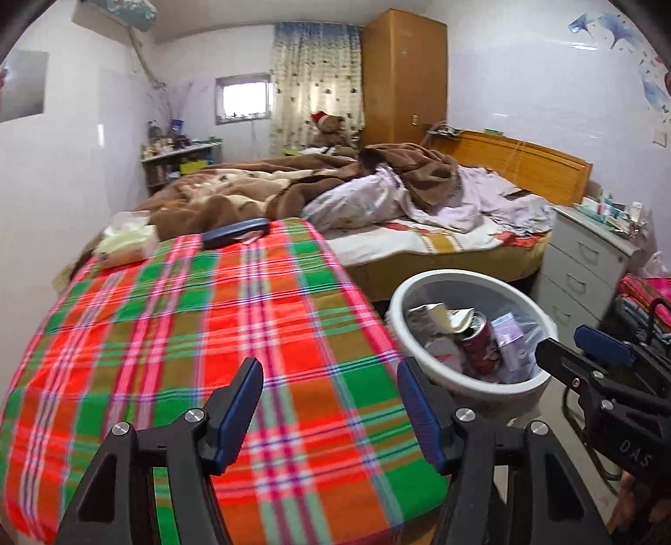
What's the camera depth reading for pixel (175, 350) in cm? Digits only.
25.9
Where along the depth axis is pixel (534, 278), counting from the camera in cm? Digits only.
94.0
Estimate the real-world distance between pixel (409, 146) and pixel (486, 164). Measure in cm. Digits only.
73.0
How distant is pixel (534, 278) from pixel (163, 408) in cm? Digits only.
127.8
